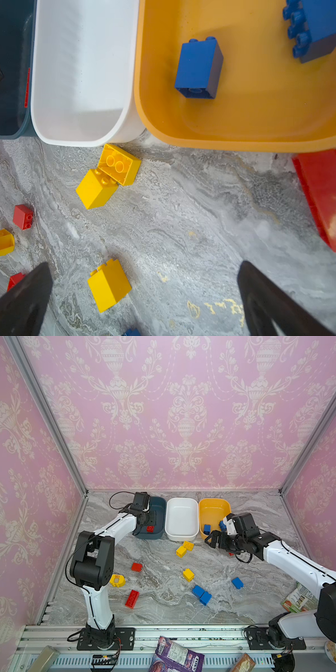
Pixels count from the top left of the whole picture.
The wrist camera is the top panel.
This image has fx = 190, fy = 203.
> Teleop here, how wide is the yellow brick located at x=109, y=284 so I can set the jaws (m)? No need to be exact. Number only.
0.04
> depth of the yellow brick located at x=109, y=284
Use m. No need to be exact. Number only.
0.22
